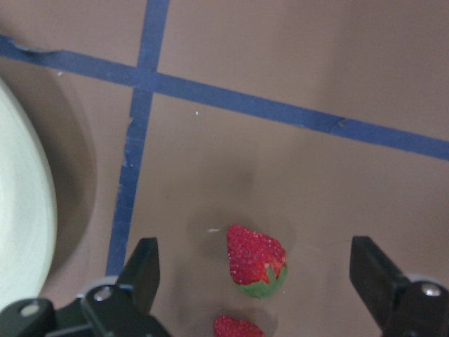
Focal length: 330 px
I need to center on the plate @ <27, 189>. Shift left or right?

left

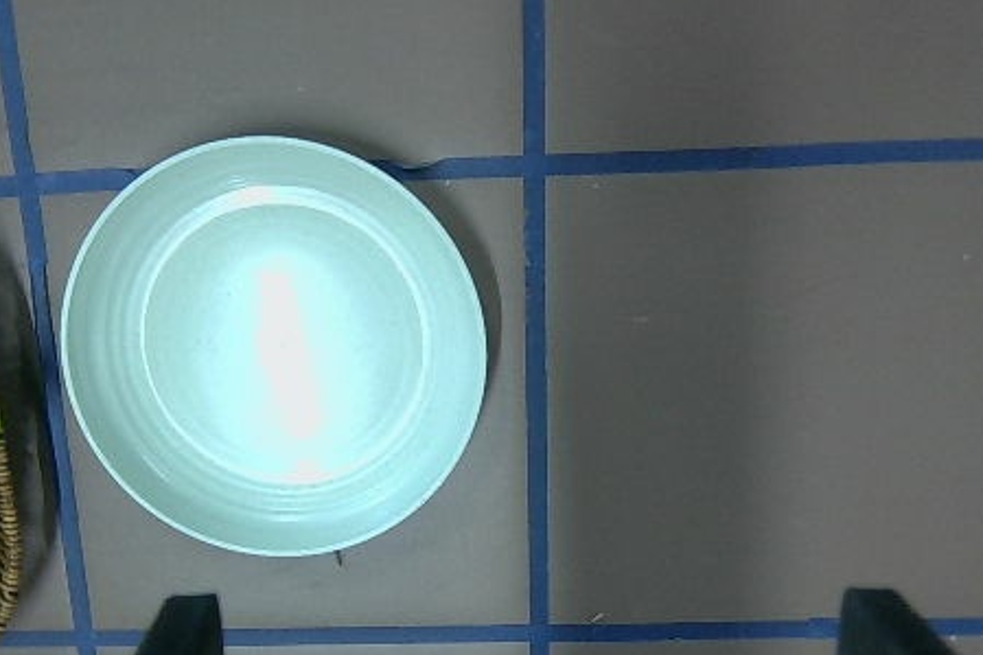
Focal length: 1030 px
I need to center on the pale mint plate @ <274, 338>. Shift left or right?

left

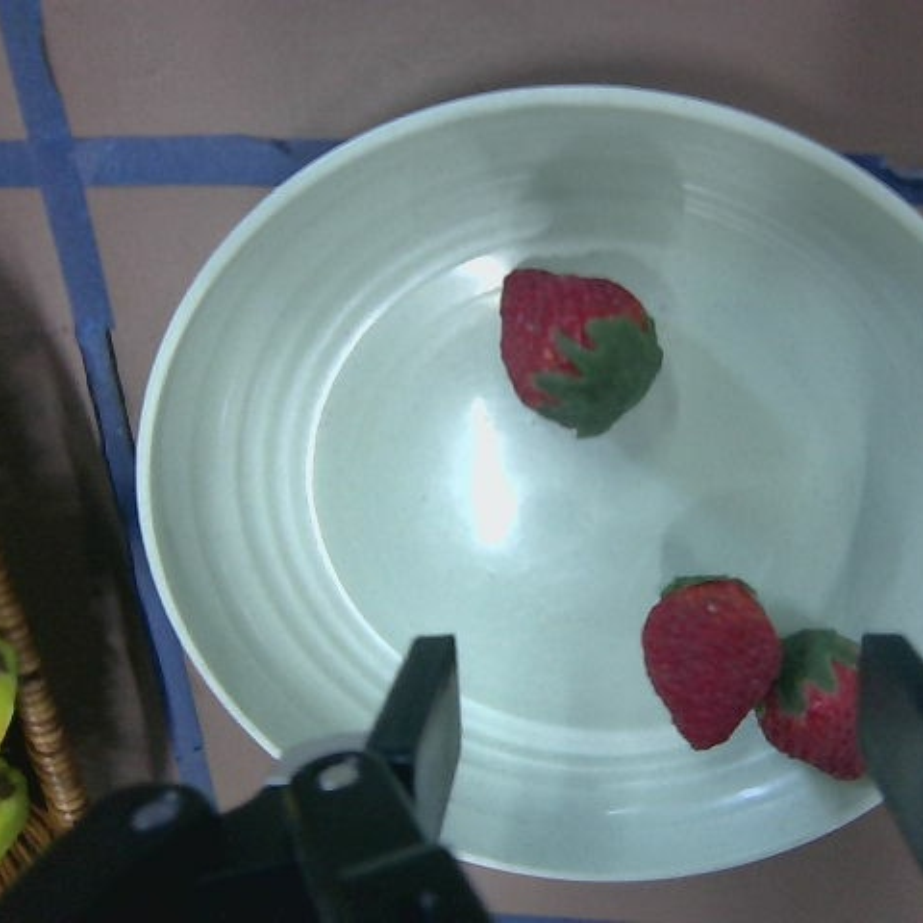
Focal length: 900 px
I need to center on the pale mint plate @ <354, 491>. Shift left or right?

left

